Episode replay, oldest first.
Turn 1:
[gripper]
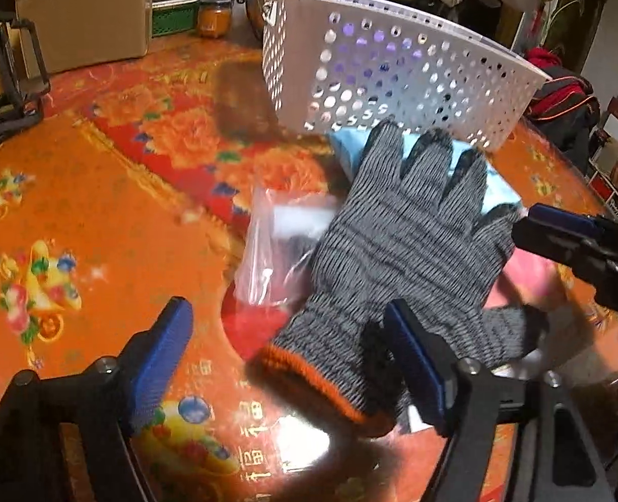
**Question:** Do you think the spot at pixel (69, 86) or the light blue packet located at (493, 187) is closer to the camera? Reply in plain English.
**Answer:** I'd say the light blue packet located at (493, 187).

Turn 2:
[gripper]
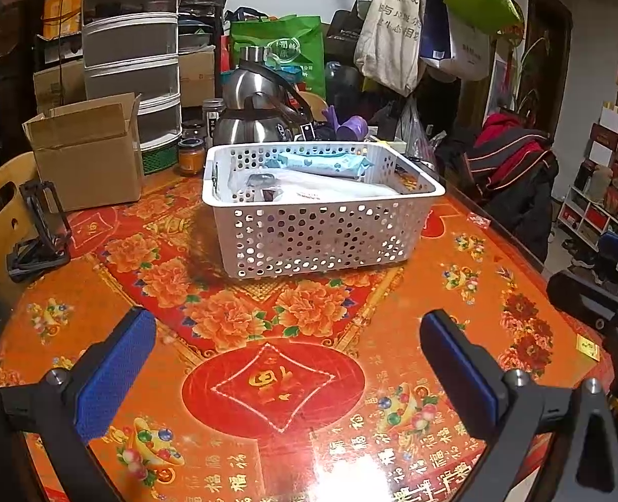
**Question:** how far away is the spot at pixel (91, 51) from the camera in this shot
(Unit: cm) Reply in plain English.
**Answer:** Close to 43.8 centimeters.

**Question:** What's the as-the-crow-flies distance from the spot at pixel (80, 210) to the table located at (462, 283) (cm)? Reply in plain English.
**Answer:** Just about 69.6 centimeters.

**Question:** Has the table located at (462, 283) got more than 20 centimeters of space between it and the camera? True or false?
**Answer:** True

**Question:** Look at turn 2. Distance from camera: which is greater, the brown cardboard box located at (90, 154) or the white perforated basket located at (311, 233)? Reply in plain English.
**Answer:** It would be the brown cardboard box.

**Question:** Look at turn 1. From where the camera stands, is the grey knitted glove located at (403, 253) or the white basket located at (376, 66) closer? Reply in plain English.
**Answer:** The grey knitted glove, it seems.

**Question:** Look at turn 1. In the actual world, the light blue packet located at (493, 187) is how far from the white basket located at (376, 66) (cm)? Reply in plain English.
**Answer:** It comes to 12.8 centimeters.

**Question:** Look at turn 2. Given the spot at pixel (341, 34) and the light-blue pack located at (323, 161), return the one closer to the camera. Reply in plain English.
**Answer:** Closer: the light-blue pack located at (323, 161)

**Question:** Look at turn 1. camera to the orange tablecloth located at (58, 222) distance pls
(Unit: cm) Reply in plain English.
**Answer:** About 15.5 centimeters from the camera.

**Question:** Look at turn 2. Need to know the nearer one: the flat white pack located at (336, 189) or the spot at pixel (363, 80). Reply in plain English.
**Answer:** The flat white pack located at (336, 189) is nearer.

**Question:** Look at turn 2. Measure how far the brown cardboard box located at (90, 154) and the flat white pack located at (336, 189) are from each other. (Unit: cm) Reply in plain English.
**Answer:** About 44.0 centimeters apart.

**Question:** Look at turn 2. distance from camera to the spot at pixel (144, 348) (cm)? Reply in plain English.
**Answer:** Approximately 10.0 centimeters.

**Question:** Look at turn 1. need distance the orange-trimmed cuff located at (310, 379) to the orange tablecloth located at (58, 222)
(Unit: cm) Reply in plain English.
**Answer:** Best guess: 18.2 centimeters.

